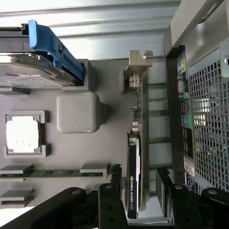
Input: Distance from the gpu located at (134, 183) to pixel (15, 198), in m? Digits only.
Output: 0.167
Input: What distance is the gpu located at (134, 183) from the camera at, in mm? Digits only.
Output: 195
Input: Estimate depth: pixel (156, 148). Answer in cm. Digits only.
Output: 27.4
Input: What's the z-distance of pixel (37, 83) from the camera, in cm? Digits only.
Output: 21.8
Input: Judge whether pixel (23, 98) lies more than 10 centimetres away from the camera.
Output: Yes
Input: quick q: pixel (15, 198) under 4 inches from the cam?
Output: No
